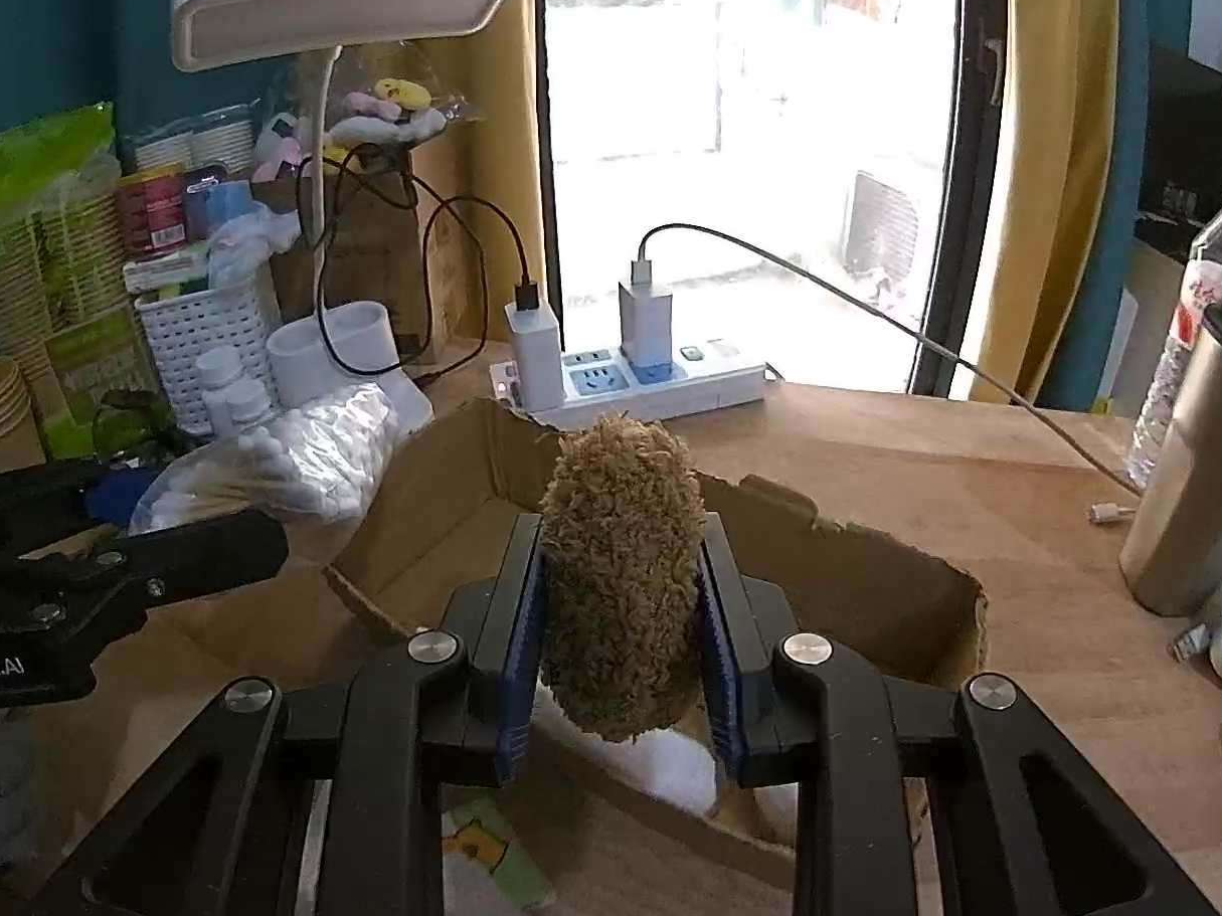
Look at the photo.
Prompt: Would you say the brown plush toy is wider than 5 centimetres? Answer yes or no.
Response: no

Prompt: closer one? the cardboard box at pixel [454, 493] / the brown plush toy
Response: Going with the brown plush toy.

